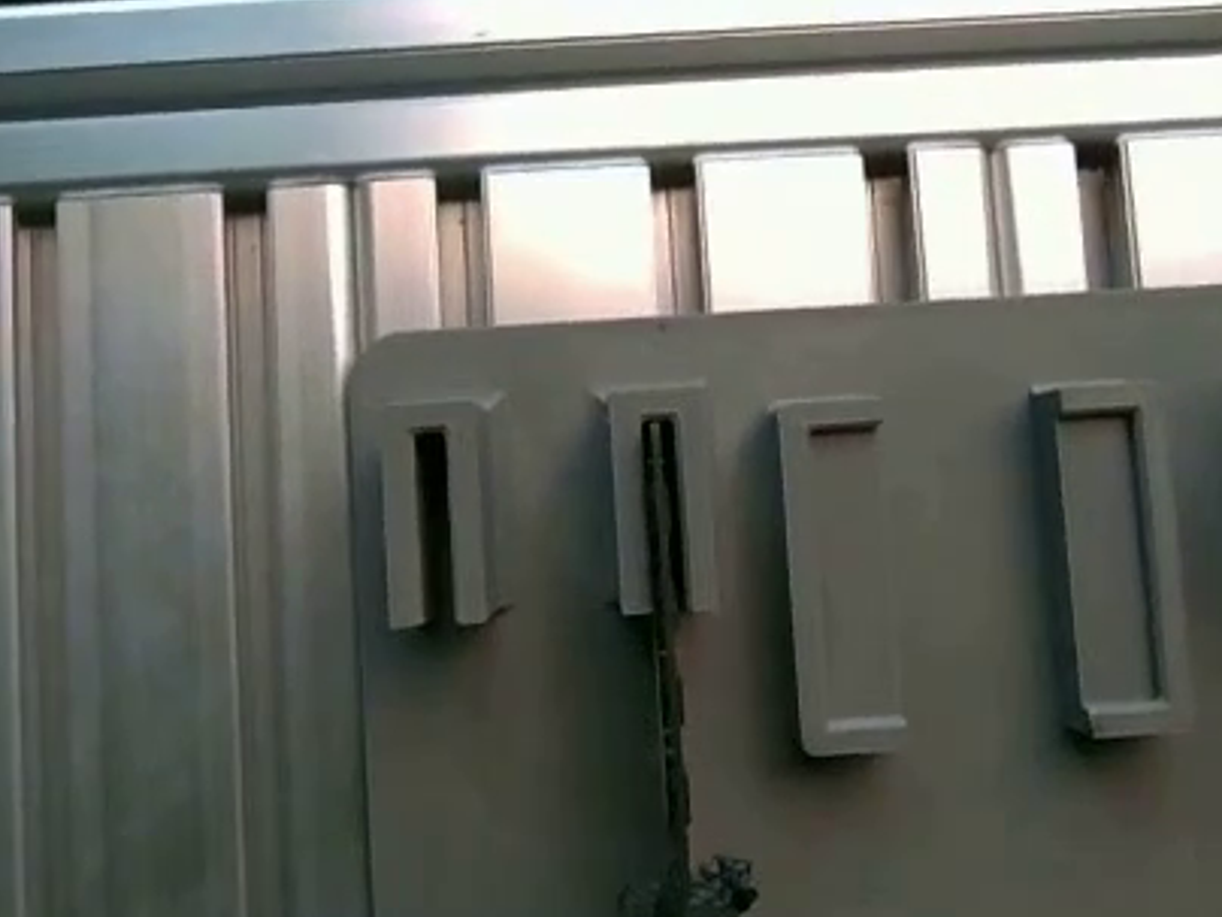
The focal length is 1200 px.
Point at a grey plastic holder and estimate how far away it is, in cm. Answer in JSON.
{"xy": [1108, 519], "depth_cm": 20.0}
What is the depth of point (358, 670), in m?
0.210
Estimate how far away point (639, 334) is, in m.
0.210
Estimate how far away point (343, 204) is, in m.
0.218
